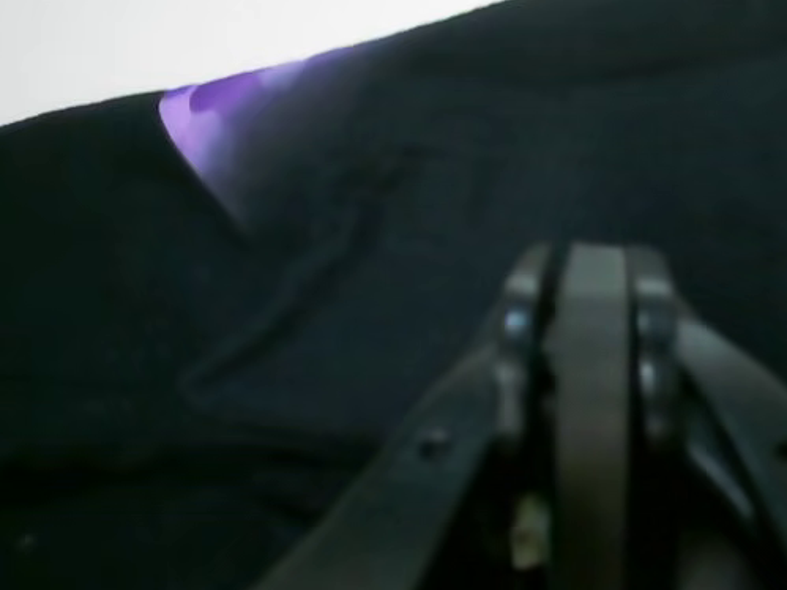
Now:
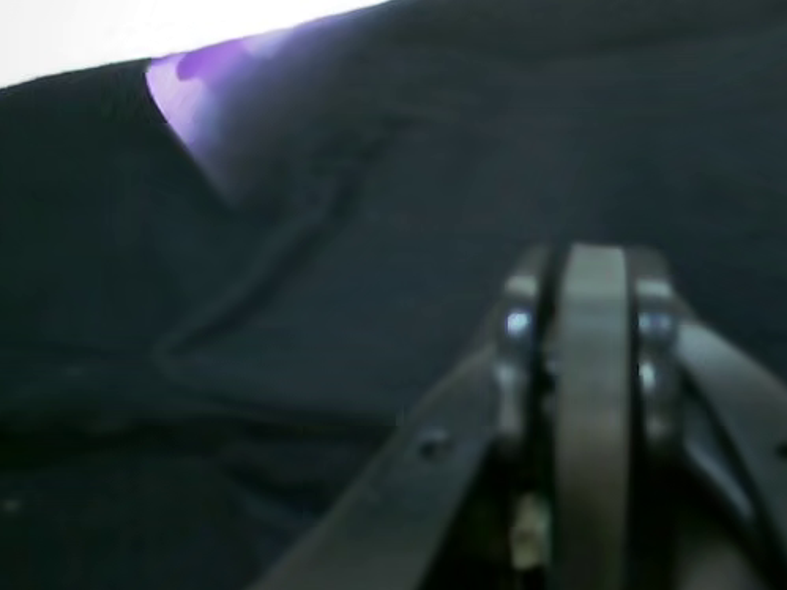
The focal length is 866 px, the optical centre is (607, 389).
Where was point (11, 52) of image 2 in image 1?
out of view
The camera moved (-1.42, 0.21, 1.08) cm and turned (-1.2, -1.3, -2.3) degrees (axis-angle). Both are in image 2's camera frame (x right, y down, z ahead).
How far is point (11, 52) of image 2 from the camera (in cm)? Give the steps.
Same point in image 1: out of view, so can't triangulate
Depth ~ 26.1 cm
